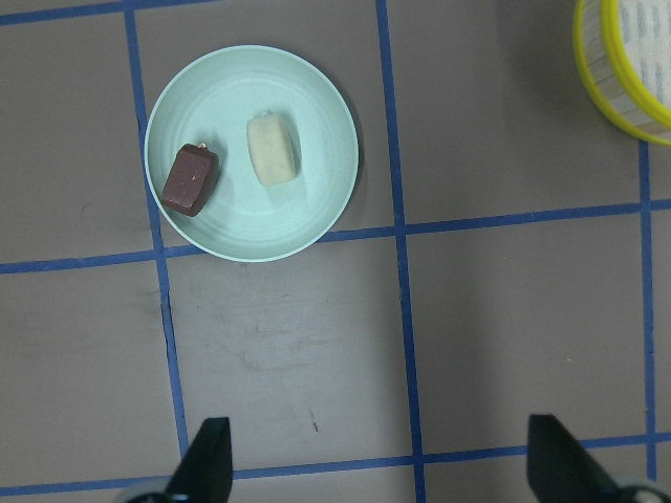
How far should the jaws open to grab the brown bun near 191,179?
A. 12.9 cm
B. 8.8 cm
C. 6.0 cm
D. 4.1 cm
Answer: D
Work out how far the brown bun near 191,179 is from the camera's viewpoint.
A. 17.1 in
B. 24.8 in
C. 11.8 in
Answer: A
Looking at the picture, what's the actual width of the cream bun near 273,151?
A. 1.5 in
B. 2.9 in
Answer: A
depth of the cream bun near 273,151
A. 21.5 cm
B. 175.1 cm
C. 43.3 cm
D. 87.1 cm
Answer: C
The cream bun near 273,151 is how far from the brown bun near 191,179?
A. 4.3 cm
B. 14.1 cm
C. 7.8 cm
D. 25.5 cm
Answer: C
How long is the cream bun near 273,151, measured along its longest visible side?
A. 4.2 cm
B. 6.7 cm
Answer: B
